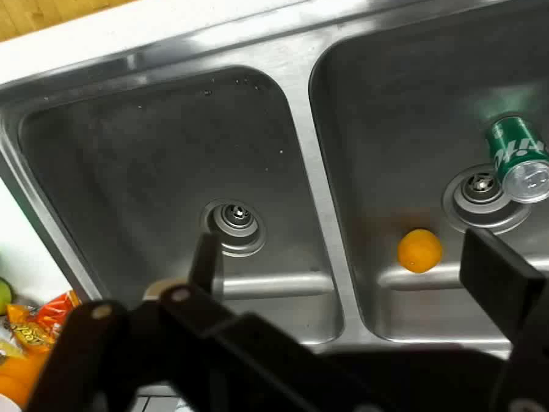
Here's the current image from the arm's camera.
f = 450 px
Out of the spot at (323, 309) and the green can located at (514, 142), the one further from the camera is the spot at (323, 309).
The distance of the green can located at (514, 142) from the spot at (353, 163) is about 184 mm.
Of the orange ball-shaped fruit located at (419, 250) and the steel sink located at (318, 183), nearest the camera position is the steel sink.
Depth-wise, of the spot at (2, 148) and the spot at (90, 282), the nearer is the spot at (2, 148).
